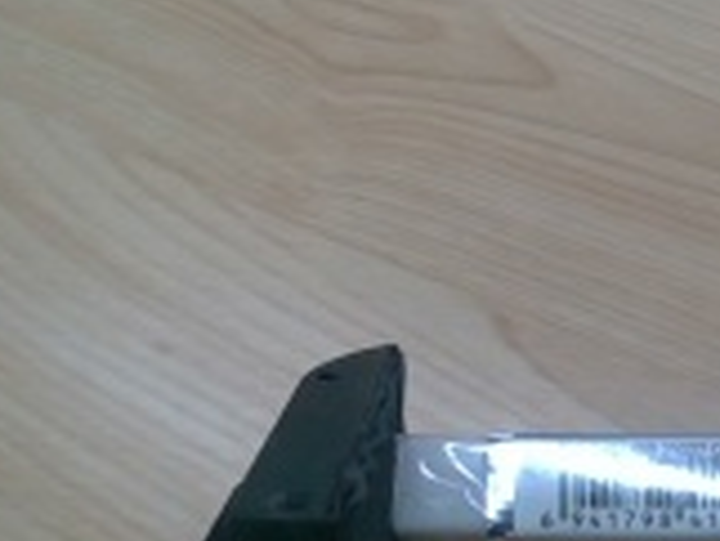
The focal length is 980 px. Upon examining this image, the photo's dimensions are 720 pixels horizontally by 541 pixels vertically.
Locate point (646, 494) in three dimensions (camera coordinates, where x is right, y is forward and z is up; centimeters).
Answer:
(2.4, 7.8, -1.9)

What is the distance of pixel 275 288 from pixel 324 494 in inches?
3.68

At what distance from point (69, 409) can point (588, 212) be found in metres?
0.089

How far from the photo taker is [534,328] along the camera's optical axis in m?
0.151

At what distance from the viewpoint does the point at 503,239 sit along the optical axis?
0.530ft

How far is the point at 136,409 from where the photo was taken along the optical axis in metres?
0.157

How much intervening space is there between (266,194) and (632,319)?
68 mm

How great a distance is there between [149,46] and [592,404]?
0.116 metres

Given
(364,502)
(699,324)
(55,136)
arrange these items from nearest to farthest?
(364,502) < (699,324) < (55,136)

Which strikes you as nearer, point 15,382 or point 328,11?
point 15,382

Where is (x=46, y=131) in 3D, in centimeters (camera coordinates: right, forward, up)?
(-5.7, 19.6, 2.5)

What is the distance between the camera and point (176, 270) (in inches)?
6.74

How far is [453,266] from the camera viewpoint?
16.1 centimetres

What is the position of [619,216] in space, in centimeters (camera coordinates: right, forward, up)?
(4.3, 16.0, 0.9)

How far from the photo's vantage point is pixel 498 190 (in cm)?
16.8

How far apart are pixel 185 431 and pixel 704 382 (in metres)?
0.079

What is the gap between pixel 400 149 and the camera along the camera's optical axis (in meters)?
0.177

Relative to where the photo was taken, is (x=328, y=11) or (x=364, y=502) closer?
(x=364, y=502)

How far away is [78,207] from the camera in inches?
7.23

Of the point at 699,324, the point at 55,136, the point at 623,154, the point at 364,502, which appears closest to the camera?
the point at 364,502

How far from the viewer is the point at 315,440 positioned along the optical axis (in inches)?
3.23

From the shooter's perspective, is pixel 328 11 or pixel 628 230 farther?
pixel 328 11

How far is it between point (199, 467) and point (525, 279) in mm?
58
